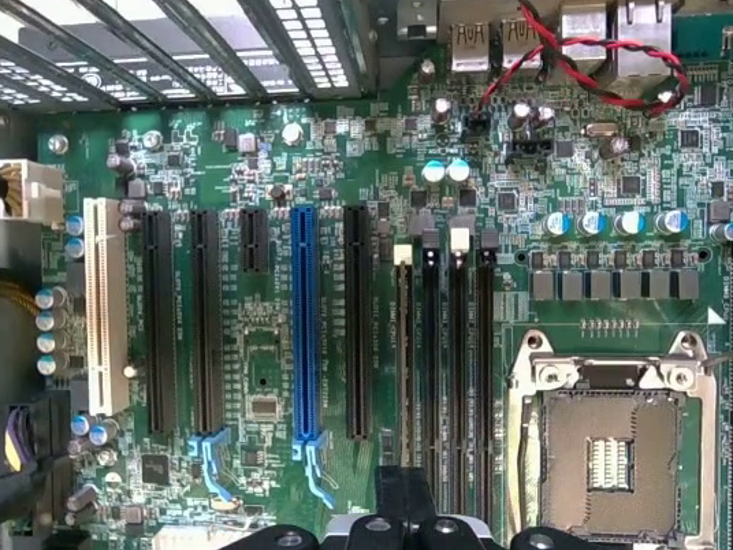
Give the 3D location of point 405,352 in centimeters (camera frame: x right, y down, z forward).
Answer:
(1.5, 3.0, 21.1)

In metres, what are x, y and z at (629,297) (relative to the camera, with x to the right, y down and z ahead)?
(0.097, 0.008, 0.199)

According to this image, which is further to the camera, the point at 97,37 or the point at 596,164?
the point at 596,164

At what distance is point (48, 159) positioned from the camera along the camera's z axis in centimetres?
22.5

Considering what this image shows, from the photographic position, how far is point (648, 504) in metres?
0.205

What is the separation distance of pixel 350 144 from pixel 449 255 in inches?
2.33

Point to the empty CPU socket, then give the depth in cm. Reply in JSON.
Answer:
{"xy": [607, 459], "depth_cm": 20.7}

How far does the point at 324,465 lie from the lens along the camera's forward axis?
0.218 m

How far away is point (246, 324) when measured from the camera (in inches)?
8.65

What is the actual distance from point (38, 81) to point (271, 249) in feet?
0.334

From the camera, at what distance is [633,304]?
20.5 centimetres

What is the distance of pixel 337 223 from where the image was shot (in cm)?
21.5

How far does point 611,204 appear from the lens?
0.674ft

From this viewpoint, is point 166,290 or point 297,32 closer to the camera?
point 297,32

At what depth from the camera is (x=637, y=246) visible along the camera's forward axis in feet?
0.673

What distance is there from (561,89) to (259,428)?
18.0 cm

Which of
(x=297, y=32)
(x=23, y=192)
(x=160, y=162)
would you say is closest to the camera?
(x=297, y=32)

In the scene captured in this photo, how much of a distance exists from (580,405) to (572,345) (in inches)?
0.91
